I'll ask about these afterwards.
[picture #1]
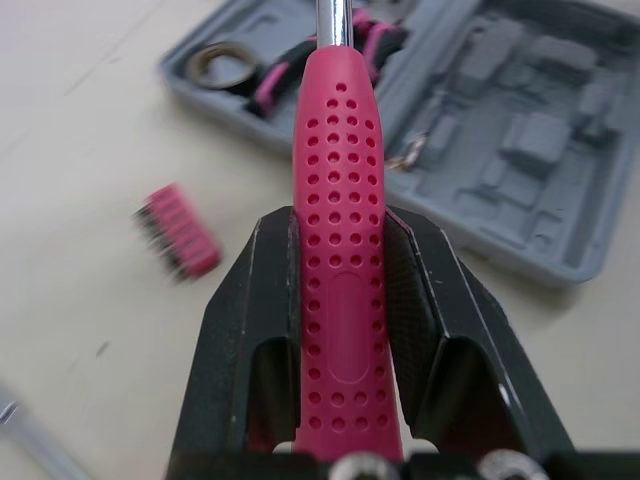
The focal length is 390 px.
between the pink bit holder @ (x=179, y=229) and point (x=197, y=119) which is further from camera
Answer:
point (x=197, y=119)
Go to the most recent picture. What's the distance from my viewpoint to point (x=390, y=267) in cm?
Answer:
8 cm
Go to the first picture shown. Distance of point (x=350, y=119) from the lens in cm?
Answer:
9 cm
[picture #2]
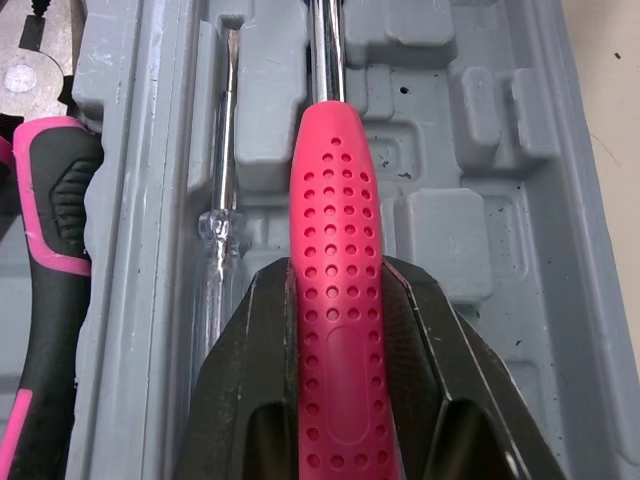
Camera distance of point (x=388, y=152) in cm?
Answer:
11 cm
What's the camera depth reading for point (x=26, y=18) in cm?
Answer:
11 cm
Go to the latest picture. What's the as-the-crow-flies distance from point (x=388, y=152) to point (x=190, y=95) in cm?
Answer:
6 cm
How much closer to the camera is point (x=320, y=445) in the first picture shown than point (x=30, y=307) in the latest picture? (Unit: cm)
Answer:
3 cm
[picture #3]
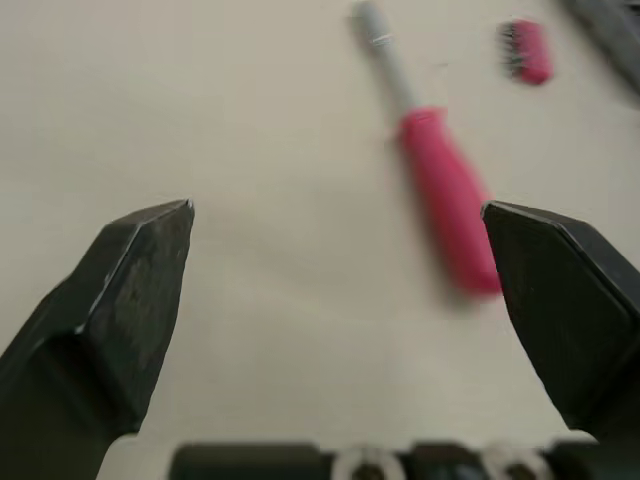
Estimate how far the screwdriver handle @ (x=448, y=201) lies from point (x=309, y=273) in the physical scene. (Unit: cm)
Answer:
6 cm
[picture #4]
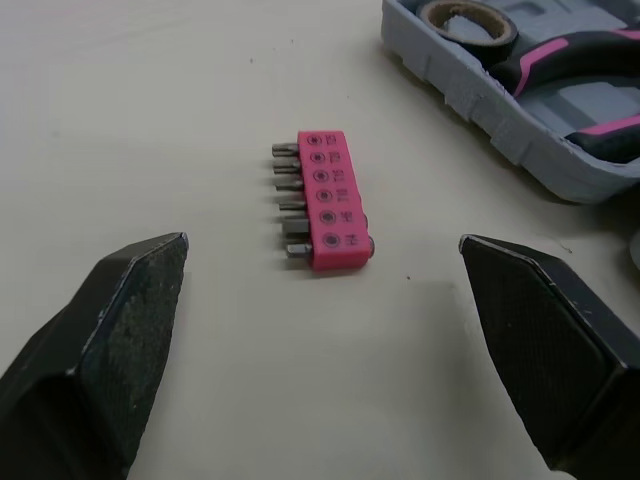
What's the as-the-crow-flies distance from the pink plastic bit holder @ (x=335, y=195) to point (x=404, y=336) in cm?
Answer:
4 cm
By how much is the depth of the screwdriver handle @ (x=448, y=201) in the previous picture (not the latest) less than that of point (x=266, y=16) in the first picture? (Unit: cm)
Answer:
12 cm
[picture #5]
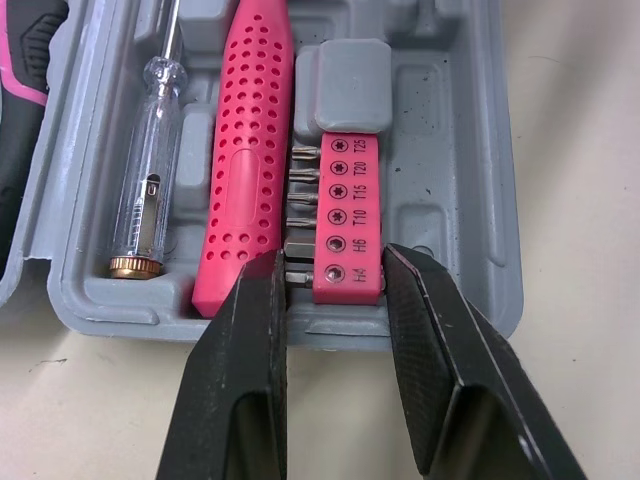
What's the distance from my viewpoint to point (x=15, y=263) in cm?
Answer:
10 cm
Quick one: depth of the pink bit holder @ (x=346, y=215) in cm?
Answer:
10 cm
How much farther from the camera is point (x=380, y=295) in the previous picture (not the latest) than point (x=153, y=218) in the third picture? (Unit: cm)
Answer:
3 cm
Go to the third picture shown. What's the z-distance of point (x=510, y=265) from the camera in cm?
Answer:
8 cm
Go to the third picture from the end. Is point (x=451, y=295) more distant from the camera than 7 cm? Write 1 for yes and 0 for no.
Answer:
1
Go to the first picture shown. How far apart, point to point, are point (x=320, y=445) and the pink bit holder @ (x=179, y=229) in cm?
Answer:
15 cm
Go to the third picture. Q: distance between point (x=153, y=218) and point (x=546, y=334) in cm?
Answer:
8 cm
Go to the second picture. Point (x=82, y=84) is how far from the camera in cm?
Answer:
11 cm
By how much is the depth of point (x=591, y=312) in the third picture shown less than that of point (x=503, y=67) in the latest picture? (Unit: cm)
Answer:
5 cm
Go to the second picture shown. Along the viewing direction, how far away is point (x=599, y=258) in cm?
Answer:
10 cm
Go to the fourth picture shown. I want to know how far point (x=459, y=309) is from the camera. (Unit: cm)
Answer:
10 cm
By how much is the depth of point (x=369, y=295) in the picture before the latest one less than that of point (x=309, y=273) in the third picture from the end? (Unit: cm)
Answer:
3 cm
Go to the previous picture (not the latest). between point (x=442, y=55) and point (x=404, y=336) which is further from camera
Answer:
point (x=442, y=55)
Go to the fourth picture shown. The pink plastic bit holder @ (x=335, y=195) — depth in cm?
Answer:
11 cm
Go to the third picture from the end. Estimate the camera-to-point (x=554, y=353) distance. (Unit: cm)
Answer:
7 cm
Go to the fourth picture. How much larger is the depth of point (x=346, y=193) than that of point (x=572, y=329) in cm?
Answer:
5 cm
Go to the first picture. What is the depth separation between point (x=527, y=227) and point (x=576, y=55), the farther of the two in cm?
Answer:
6 cm
